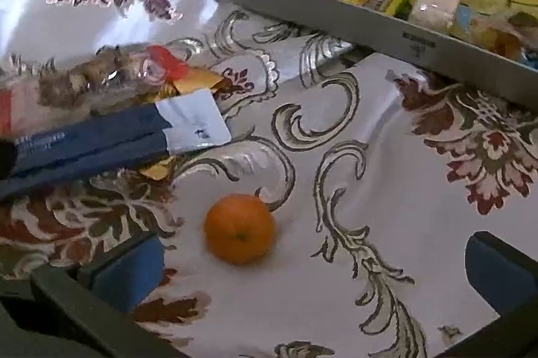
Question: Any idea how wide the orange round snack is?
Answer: About 3.7 cm

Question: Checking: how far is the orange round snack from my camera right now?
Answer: About 23.2 cm

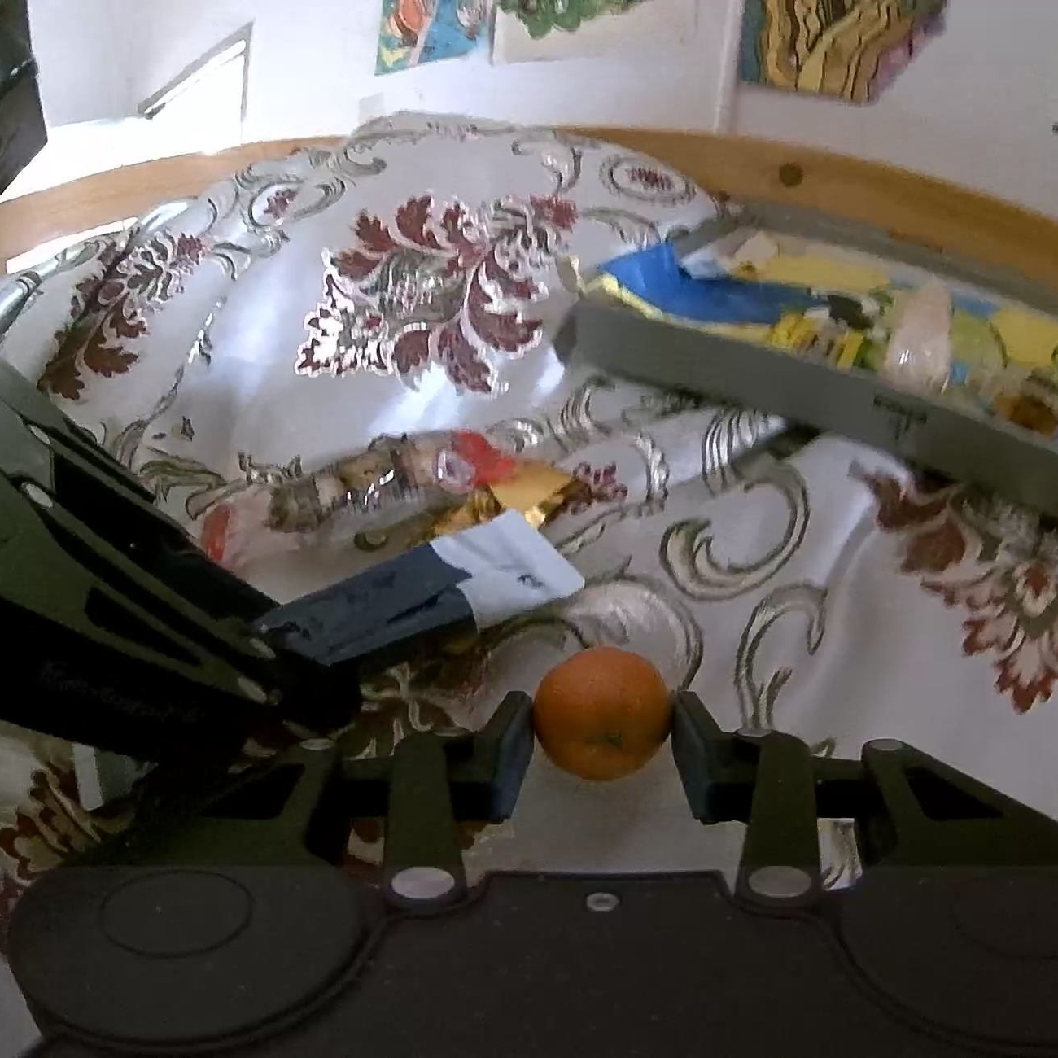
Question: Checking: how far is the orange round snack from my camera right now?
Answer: About 13.0 cm

